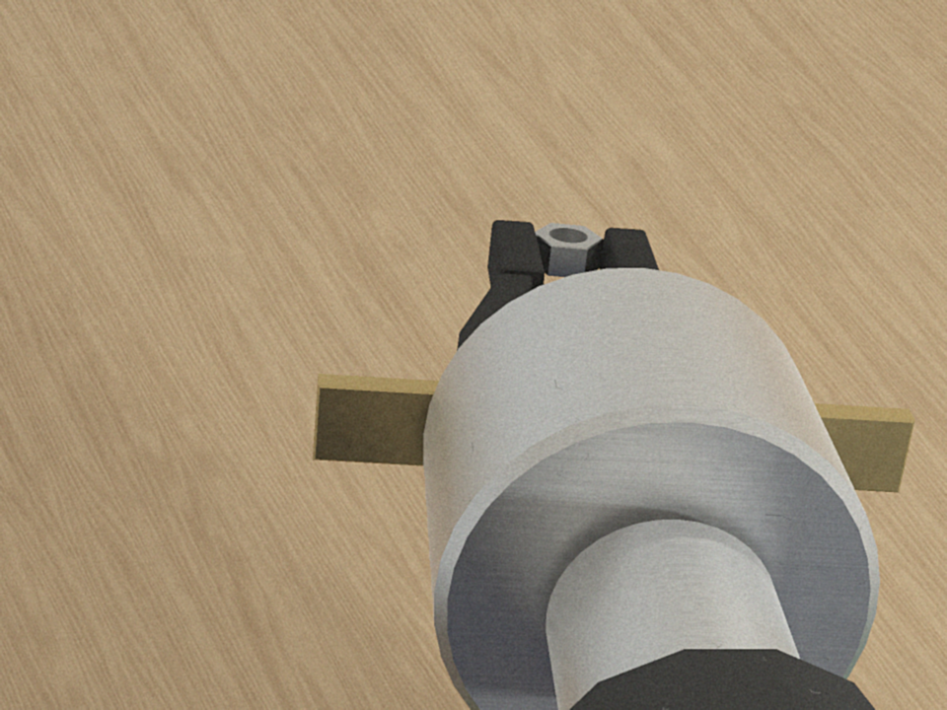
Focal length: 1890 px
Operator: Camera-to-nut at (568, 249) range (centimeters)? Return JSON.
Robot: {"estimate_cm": 48.3}
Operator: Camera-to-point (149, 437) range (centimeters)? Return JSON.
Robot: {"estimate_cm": 197.2}
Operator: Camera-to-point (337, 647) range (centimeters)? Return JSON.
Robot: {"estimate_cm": 183.3}
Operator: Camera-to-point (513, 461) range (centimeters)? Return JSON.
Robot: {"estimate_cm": 32.8}
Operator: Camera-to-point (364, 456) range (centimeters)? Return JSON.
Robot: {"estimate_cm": 39.7}
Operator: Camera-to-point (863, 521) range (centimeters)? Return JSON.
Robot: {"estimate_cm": 33.7}
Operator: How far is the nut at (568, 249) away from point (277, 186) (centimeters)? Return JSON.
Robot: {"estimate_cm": 175.5}
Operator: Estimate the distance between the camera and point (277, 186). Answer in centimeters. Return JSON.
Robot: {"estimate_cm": 221.1}
